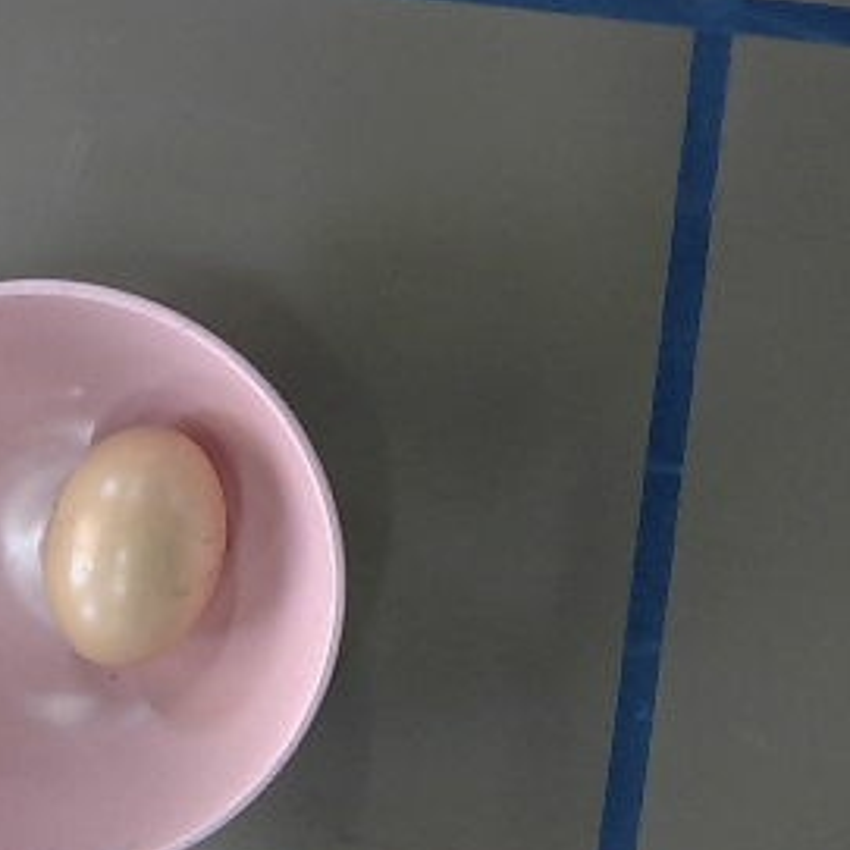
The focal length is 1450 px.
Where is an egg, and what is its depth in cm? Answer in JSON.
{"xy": [139, 519], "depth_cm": 33.7}
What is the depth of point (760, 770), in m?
0.37
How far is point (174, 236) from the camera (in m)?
0.37
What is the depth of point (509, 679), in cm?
37.4
